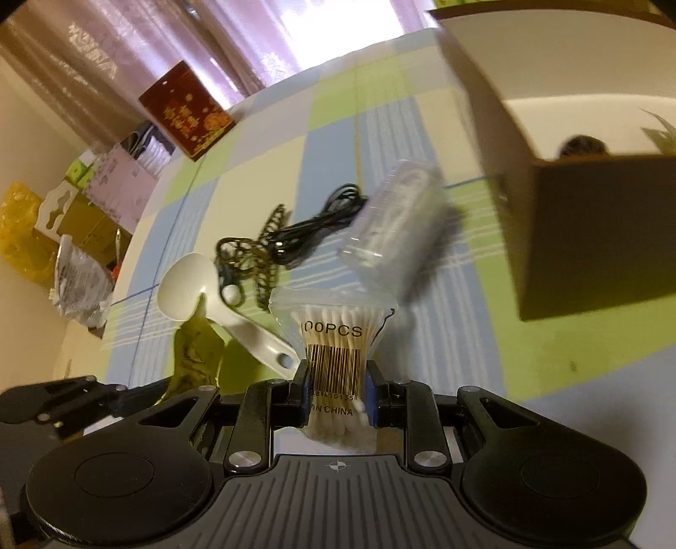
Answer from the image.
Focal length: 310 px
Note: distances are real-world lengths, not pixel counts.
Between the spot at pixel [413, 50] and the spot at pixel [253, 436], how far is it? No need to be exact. 0.56 metres.
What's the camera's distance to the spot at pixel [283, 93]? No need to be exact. 0.49 metres.
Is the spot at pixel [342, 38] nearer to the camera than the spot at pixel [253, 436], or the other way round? The spot at pixel [253, 436].
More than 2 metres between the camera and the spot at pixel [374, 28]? No.
